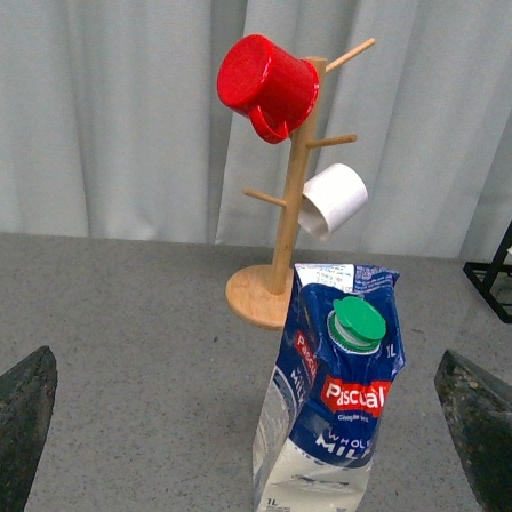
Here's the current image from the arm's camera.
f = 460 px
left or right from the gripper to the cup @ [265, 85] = Right.
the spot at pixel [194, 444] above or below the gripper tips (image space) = Below.
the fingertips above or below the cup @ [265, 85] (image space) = Below.
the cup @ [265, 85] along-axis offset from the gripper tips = 13 in.
